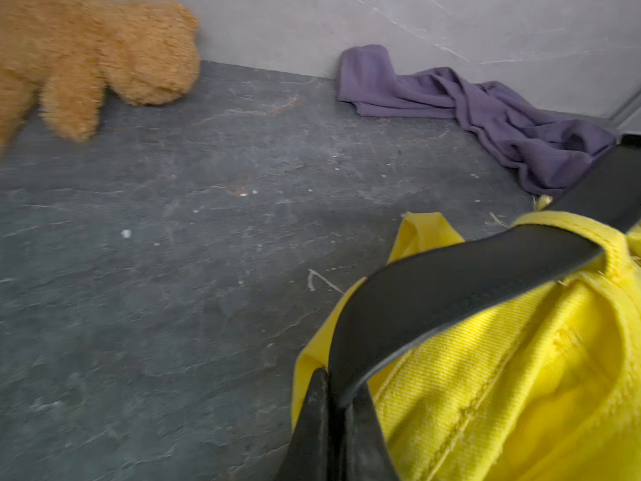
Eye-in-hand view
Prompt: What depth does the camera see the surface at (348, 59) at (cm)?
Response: 49.7 cm.

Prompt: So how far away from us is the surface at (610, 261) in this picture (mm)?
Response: Its depth is about 101 mm.

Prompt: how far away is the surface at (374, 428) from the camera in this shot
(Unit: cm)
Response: 7.4 cm from the camera.

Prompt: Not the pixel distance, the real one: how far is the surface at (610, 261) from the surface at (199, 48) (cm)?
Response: Around 59.1 cm.

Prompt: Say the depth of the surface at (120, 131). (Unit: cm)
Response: Somewhere near 39.6 cm.

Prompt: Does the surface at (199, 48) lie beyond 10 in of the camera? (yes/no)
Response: Yes.

